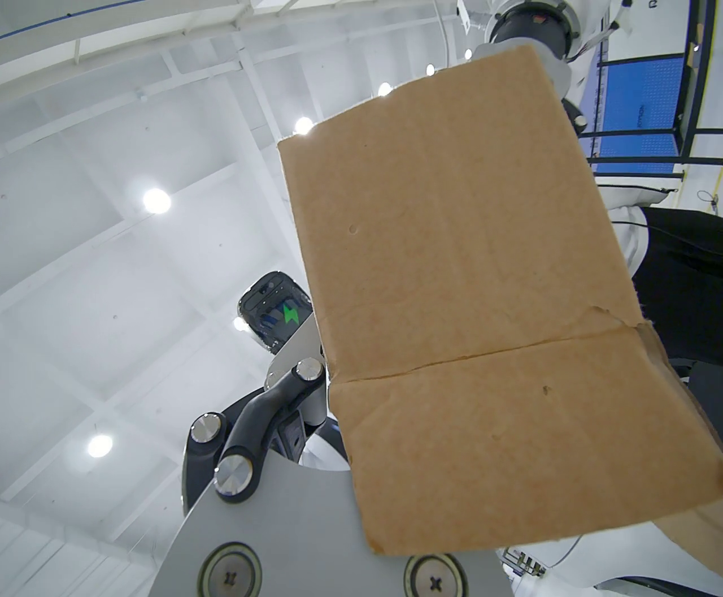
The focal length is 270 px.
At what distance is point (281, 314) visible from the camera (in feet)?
1.96

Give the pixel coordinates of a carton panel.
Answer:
(464, 318)

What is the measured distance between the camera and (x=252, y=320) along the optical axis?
0.59 metres

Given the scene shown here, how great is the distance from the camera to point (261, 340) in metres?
0.61

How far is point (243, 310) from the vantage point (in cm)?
58.9
